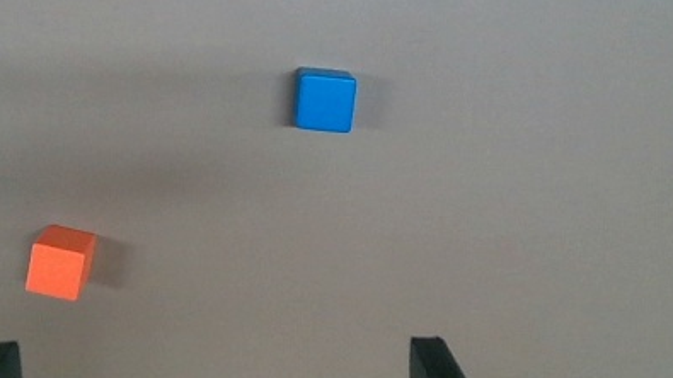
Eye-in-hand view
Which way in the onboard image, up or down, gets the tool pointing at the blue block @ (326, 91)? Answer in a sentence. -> To aim directly at the blue block @ (326, 91), the end effector must shift, in its own camera frame, up.
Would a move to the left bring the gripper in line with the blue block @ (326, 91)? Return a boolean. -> false
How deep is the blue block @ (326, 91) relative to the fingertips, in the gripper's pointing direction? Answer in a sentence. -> For the fingertips to be even with the blue block @ (326, 91), the arm must advance 42.5 cm.
